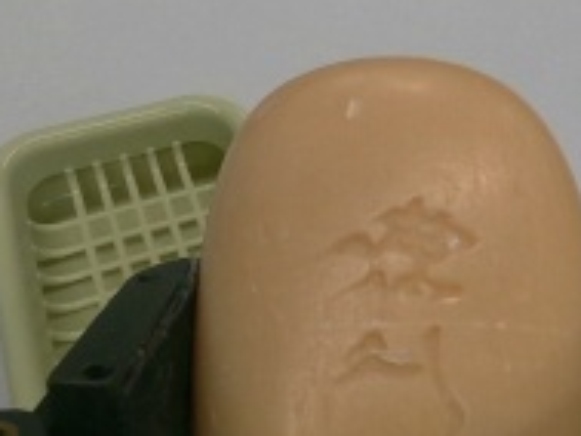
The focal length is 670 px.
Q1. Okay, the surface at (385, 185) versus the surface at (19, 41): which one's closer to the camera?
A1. The surface at (385, 185)

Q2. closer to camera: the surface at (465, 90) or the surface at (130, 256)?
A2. The surface at (465, 90)

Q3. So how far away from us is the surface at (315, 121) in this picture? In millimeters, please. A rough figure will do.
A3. Roughly 87 mm

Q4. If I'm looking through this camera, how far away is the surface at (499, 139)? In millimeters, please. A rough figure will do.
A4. Roughly 85 mm

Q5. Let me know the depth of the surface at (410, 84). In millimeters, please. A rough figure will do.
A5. Roughly 89 mm

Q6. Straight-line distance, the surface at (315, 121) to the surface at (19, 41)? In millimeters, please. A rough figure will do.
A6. Roughly 233 mm

